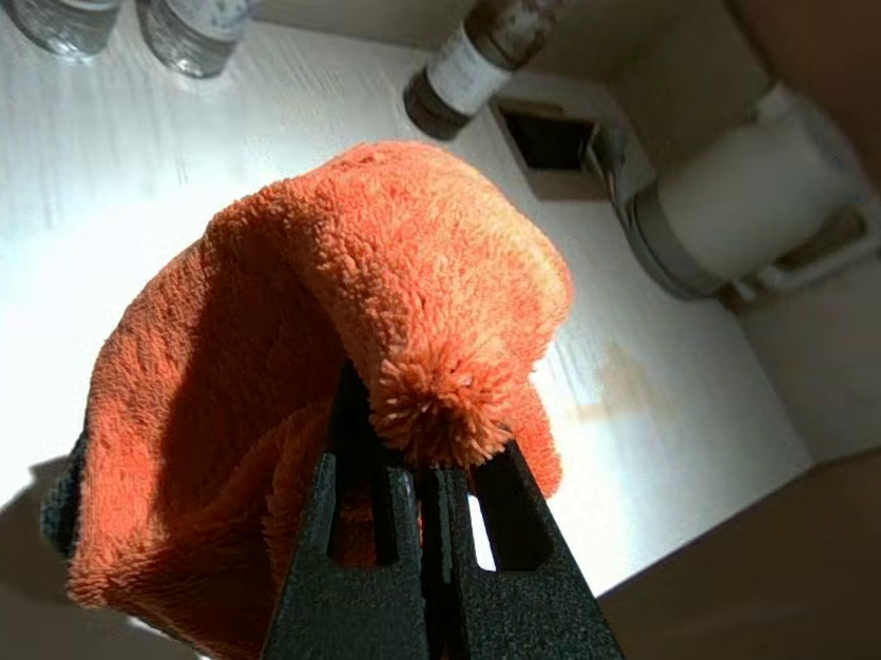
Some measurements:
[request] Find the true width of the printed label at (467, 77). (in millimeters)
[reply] 57 millimeters
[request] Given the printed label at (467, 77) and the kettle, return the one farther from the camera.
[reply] The kettle
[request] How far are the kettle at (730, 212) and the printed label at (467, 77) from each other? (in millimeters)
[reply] 297 millimeters
